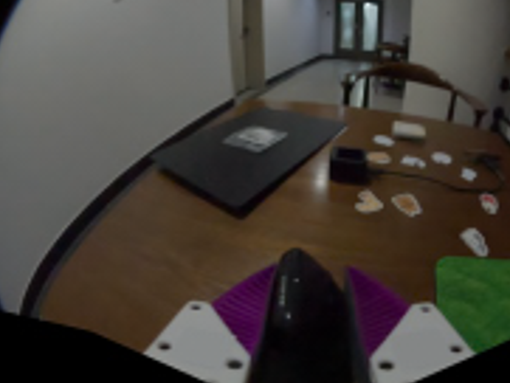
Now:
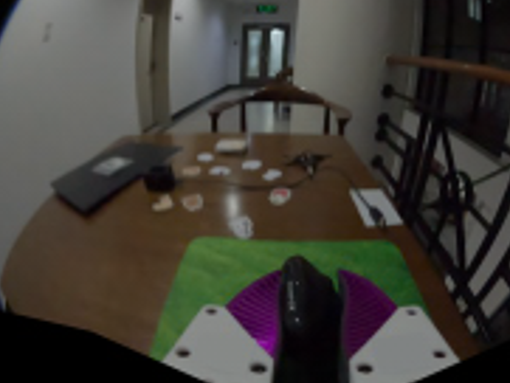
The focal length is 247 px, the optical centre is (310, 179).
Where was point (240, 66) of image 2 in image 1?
[334, 37]
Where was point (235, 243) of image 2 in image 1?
[479, 264]
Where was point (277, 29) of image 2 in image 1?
[370, 3]
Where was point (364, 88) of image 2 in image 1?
[485, 78]
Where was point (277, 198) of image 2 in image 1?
[488, 206]
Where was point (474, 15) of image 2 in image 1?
out of view
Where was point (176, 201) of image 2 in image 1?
[384, 201]
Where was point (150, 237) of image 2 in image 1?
[376, 257]
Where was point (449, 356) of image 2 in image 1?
on the gripper
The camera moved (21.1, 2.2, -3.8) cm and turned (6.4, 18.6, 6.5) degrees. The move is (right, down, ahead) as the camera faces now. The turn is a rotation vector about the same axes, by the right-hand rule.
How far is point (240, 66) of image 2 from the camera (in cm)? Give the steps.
In image 1: (334, 37)
Lens distortion: too large to triangulate
Depth ~ 606.5 cm
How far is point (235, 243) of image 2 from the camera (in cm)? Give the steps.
In image 1: (479, 264)
Lens distortion: too large to triangulate
Depth ~ 28.4 cm
